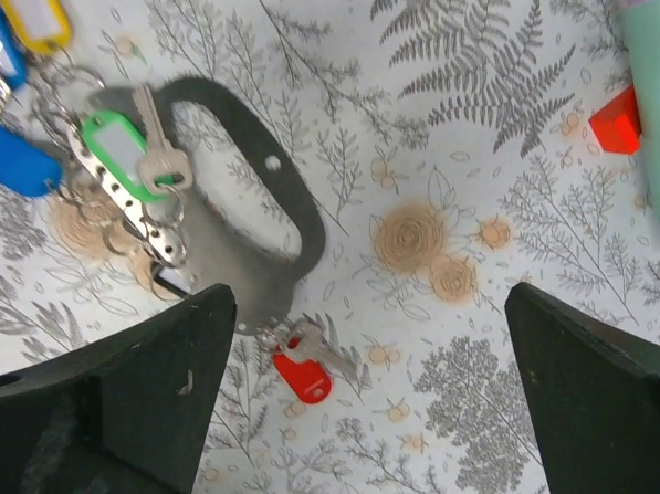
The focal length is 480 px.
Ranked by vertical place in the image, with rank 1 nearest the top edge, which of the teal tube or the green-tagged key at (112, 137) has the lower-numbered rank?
the teal tube
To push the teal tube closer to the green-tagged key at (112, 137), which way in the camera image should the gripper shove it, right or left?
left
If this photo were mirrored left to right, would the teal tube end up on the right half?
no
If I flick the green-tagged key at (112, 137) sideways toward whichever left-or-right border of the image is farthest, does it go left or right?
right
